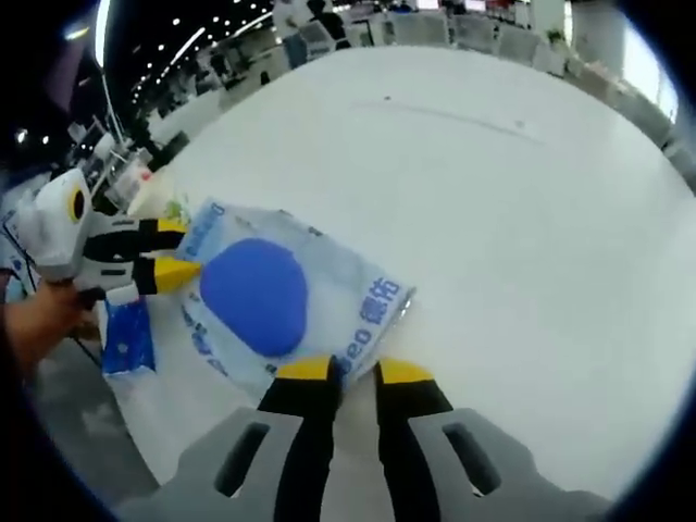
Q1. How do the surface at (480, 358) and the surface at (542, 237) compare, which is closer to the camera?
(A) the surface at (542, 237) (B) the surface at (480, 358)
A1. (B)

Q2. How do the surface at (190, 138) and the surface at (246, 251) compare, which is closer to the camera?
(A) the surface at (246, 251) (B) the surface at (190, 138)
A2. (A)

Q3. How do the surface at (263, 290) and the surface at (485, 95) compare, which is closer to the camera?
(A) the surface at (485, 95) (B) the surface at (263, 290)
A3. (B)

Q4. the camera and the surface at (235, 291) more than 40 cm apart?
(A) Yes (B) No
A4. (B)

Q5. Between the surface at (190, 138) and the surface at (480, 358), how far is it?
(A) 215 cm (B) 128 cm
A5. (A)

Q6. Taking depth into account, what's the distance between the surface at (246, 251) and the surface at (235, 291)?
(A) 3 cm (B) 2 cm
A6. (A)

